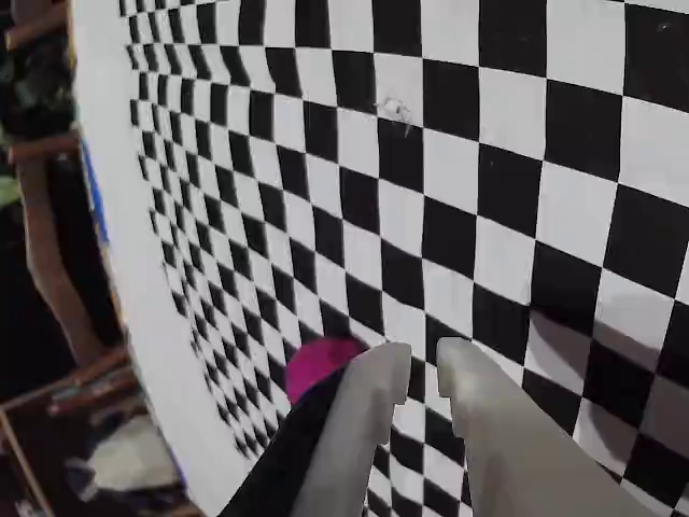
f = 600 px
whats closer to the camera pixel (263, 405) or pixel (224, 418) pixel (263, 405)
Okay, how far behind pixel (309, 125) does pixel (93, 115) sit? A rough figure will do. about 256 mm
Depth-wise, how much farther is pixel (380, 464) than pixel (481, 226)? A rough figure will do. about 92 mm
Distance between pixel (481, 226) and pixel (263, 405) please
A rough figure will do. about 232 mm
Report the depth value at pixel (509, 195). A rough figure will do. about 144 mm
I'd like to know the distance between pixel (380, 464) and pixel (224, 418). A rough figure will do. about 214 mm
